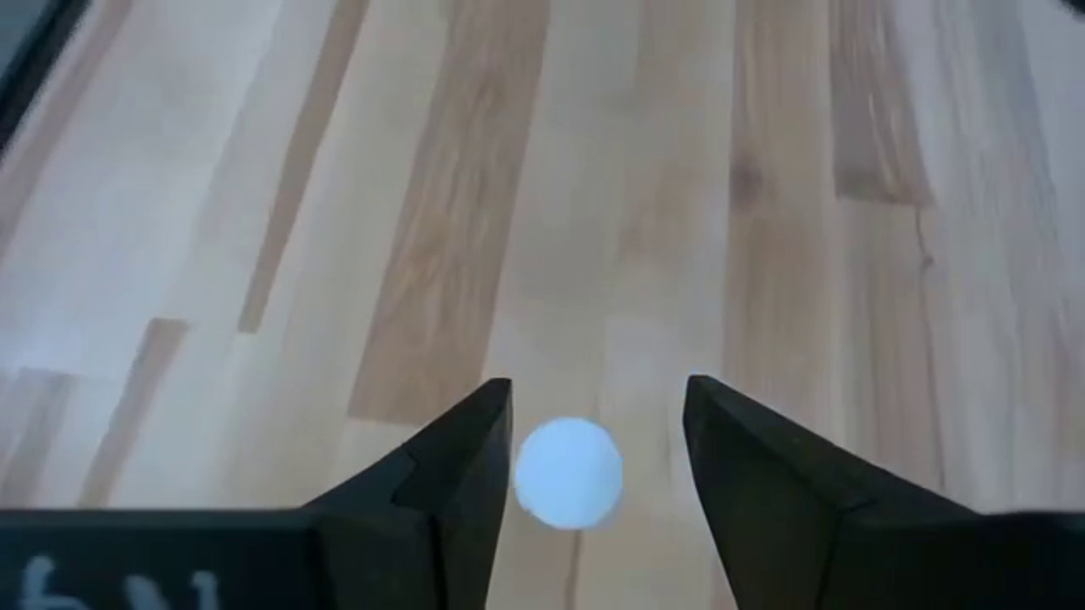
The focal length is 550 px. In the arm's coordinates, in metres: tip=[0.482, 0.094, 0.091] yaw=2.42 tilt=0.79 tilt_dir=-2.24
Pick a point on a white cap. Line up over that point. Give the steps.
White cap: at (568, 471)
Going straight down, the gripper lands at: (598, 431)
Gap right in the image ≈ -0.007 m
Gap up in the image ≈ -0.010 m
Image right, in the arm's axes = (cos(yaw), sin(yaw)) = (cos(2.42), sin(2.42)) = (-0.751, 0.661)
Image up, in the arm's axes = (-sin(yaw), cos(yaw)) = (-0.661, -0.751)
Move = gap right * image right + gap up * image up = -0.007 * (-0.751, 0.661) + (-0.010) * (-0.661, -0.751) = (0.012, 0.003) m
Goal = tip + move = (0.482, 0.094) + (0.012, 0.003) = (0.494, 0.097) m
Length of the move = sqrt(0.012^2 + 0.003^2) = 0.012 m
Lined up to begin with (within 0.02 m)? 0.012 < 0.02, so yes
